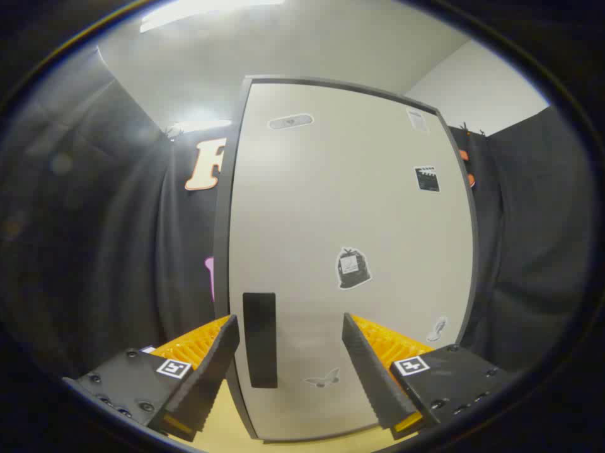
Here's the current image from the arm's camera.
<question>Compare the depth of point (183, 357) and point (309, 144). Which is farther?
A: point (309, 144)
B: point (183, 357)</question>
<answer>A</answer>
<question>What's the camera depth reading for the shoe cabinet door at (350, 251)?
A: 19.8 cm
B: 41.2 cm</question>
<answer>A</answer>
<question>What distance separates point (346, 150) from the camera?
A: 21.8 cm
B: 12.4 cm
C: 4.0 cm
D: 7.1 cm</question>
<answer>A</answer>
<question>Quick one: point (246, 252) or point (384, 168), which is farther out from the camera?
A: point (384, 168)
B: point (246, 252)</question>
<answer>A</answer>
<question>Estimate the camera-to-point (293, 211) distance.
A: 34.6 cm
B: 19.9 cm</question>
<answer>B</answer>
